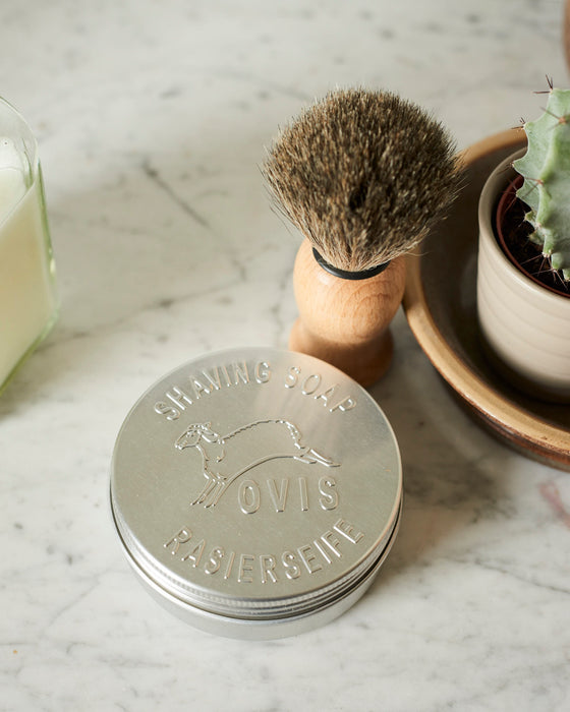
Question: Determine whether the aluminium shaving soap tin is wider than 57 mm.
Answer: yes

